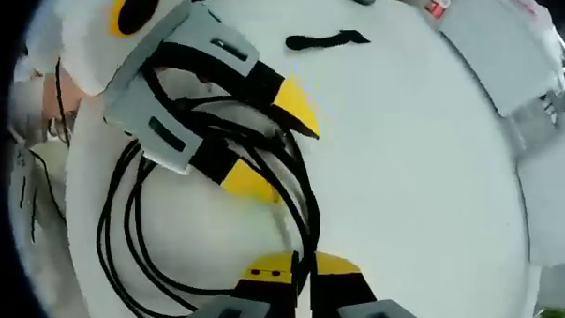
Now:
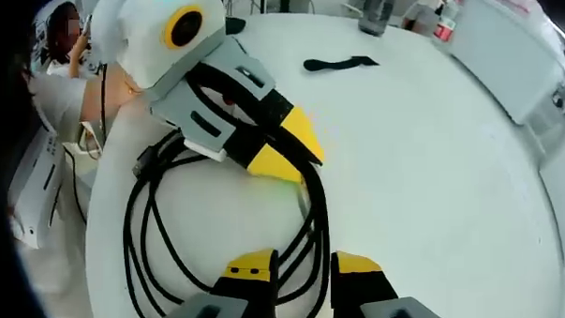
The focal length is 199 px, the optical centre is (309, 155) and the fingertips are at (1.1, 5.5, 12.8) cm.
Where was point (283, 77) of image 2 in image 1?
[266, 50]
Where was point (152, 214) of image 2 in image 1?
[131, 226]
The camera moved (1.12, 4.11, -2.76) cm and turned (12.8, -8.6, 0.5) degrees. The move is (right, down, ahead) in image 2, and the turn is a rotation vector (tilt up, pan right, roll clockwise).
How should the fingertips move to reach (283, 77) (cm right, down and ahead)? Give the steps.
In image 1: (266, 50)
Lens distortion: too large to triangulate
Depth by eye ≈ 23.5 cm
Right of the camera ≈ -3.3 cm
Down from the camera ≈ -9.9 cm
From the fingertips = (right, down, depth) - fingertips = (-3.3, -9.9, 23.5) - (1.1, 5.5, 12.8) = (-4.4, -15.4, 10.7) cm
Is that point where the fingertips would close? no
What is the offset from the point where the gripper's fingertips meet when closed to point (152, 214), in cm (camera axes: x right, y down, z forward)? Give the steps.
In image 1: (131, 226)
Lens distortion: too large to triangulate
Depth by eye ≈ 11.7 cm
Right of the camera ≈ -12.5 cm
Down from the camera ≈ 4.7 cm
From the fingertips = (right, down, depth) - fingertips = (-12.5, 4.7, 11.7) - (1.1, 5.5, 12.8) = (-13.6, -0.8, -1.1) cm
Is that point where the fingertips would close? no
